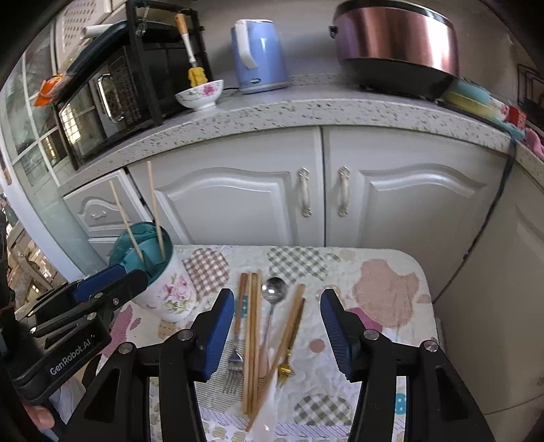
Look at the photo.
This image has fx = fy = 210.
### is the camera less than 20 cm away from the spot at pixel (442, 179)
No.

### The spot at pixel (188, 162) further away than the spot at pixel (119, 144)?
No.

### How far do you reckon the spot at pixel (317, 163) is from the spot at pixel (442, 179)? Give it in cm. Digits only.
25.4

